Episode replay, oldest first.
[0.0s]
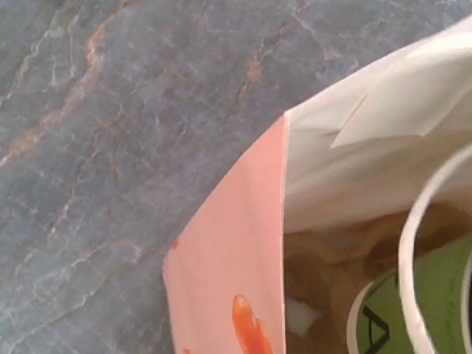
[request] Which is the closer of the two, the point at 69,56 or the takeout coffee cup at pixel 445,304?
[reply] The takeout coffee cup at pixel 445,304.
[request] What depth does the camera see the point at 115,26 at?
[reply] Depth: 0.375 m.
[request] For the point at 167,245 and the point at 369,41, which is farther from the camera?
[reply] The point at 369,41 lies farther out.
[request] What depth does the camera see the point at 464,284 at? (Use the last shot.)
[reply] Close to 0.140 m.
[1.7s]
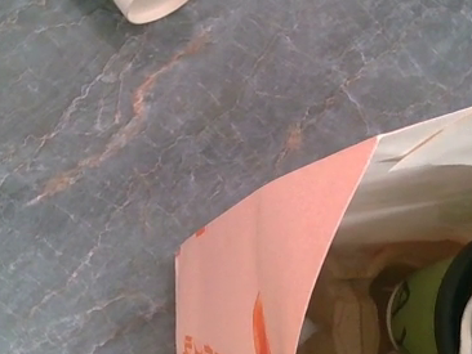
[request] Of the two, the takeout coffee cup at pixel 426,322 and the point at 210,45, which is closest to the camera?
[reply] The takeout coffee cup at pixel 426,322 is nearer.
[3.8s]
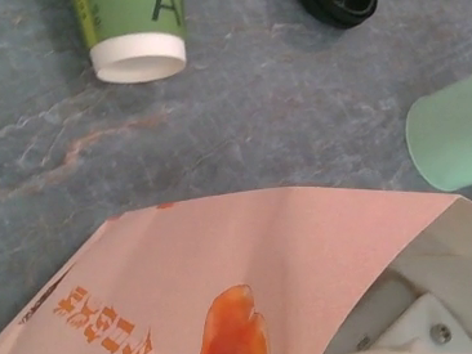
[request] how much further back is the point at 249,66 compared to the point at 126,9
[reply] 0.114 m farther.
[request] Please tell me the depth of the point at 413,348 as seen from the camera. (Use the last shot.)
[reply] I'd estimate 0.126 m.
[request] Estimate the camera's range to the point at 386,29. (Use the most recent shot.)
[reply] Roughly 0.538 m from the viewpoint.
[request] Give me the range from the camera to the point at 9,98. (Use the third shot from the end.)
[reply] Estimated at 0.346 m.
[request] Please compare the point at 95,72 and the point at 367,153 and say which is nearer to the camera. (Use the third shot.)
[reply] The nearer one is the point at 95,72.
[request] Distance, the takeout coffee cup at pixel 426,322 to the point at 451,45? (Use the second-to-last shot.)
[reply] Just about 0.296 m.
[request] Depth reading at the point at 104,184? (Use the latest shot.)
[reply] I'd say 0.357 m.
